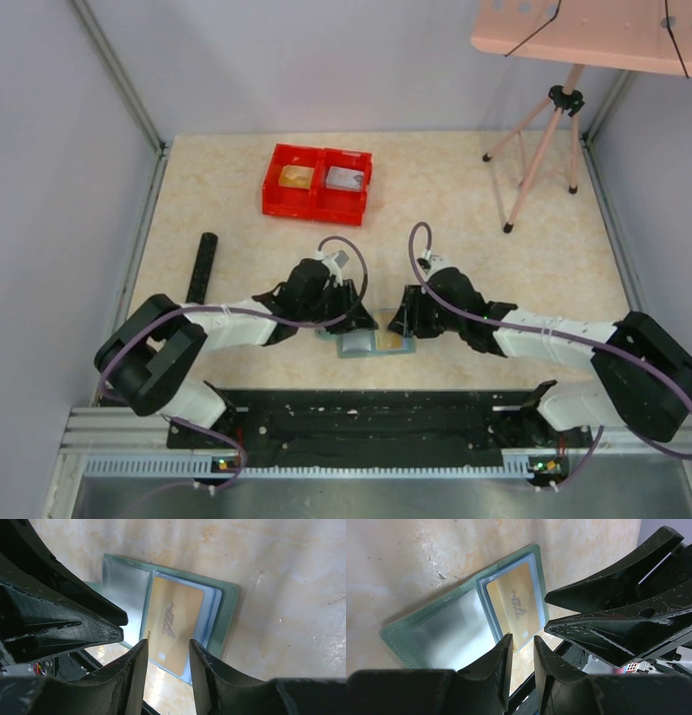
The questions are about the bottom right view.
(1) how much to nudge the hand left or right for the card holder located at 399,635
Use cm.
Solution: Roughly 8.1 centimetres left.
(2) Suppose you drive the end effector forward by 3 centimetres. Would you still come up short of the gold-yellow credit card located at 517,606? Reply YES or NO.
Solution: YES
